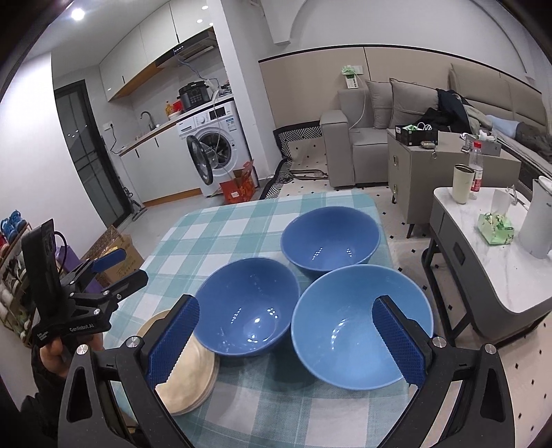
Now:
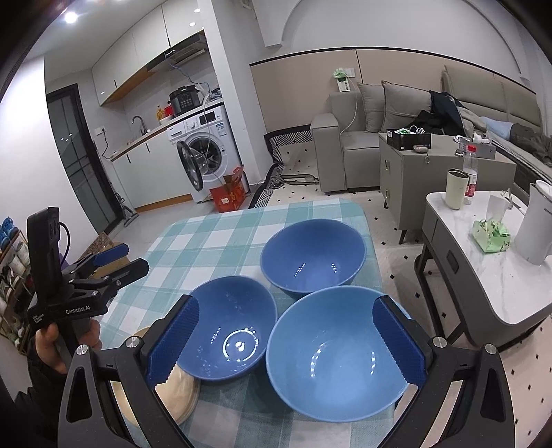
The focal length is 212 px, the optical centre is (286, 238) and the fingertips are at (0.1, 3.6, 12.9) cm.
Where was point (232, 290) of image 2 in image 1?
[253, 271]
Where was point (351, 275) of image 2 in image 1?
[366, 257]
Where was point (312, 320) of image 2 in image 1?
[332, 297]
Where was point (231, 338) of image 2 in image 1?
[251, 319]
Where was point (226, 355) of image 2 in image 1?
[247, 334]
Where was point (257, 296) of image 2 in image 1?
[279, 276]
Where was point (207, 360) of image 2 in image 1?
[228, 339]
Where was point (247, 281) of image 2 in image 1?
[267, 262]
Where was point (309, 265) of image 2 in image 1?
[326, 250]
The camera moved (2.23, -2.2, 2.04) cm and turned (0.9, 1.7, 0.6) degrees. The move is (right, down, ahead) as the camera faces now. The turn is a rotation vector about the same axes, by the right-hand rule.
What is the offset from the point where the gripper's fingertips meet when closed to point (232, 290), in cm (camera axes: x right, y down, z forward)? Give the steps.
Match in image 1: (253, 271)
Lens distortion: too large to triangulate
Depth by eye: about 32.4 cm
Right of the camera: about -8.5 cm
Down from the camera: about 8.3 cm
Offset = (right, down, depth) - fingertips = (-8.5, 8.3, 32.4) - (0.1, 3.6, 12.9) = (-8.6, 4.7, 19.5) cm
Is that point where the fingertips would close? no
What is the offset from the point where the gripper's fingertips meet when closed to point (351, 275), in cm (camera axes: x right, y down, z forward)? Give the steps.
Match in image 1: (366, 257)
Lens distortion: small
Without the rotation = (366, 257) rotated by (-0.9, -1.7, -0.6) degrees = (359, 259)
Shift in y = 259 - 275 = -16 px
Pixels from centre = 259 - 238 = 21 px
Depth = (focal length * move down - pixels from centre * move ahead) / shift = (212 * (-2.2) - 21 * 2.04) / (-16) = (-466.4 - 42.84) / (-16) = -509.24 / (-16) = 31.8 cm
Right of the camera: about 10.2 cm
Down from the camera: about 5.8 cm
Offset = (right, down, depth) - fingertips = (10.2, 5.8, 31.8) - (0.1, 3.6, 12.9) = (10.1, 2.2, 18.9) cm
Is that point where the fingertips would close? no
